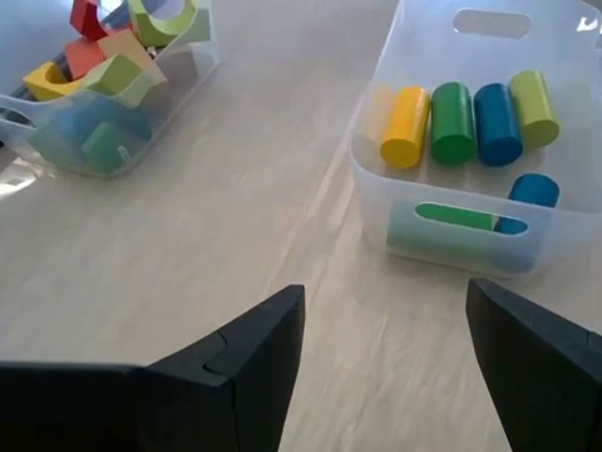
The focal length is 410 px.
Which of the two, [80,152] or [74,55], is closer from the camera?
[80,152]

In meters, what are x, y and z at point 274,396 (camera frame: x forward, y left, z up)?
(0.077, 0.005, -0.032)

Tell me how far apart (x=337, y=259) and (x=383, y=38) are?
26.0cm

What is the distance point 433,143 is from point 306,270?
12.7 centimetres

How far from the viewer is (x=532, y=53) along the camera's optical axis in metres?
0.304

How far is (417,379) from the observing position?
21.8 cm

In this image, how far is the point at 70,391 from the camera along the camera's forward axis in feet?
0.120

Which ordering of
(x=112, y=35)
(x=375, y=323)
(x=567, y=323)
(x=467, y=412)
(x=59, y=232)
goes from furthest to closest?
1. (x=112, y=35)
2. (x=59, y=232)
3. (x=375, y=323)
4. (x=467, y=412)
5. (x=567, y=323)

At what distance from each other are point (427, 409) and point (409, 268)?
86mm

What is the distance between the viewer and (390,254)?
26.5cm

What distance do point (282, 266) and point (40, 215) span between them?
0.192 meters

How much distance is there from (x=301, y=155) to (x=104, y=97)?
14.6cm

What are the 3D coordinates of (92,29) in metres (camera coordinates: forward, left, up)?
(0.367, 0.180, 0.170)

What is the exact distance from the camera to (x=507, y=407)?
0.264 ft

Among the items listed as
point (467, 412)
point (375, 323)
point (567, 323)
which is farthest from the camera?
point (375, 323)

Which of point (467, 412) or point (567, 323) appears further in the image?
point (467, 412)

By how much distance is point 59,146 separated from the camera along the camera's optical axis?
0.310 metres

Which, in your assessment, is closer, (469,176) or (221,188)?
(469,176)

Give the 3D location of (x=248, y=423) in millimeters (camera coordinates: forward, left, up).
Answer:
(64, 8, -31)

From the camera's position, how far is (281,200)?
301mm

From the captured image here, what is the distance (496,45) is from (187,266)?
0.288m

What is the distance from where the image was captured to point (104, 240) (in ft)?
0.978

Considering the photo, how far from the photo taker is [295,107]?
0.359 metres
